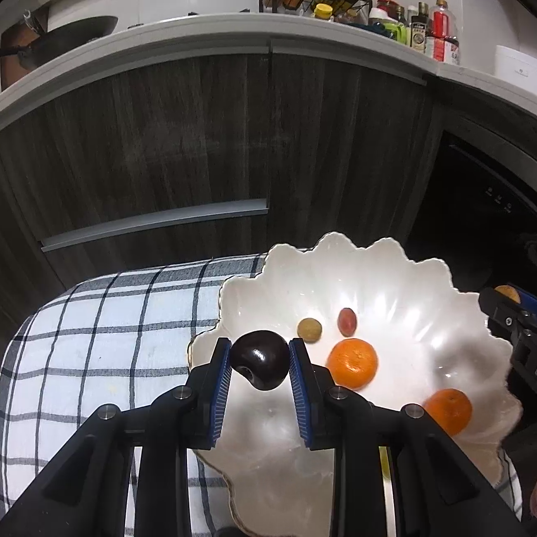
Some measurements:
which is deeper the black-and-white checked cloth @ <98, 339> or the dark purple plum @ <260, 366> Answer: The black-and-white checked cloth.
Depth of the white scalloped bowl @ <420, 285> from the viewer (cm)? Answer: 23.3 centimeters.
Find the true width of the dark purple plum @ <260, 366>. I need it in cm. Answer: 2.8 centimeters.
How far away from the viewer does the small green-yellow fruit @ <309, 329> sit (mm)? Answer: 230 millimeters.
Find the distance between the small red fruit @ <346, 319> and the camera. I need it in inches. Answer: 9.4 inches.
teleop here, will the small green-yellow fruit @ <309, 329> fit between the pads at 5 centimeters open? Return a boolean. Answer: True
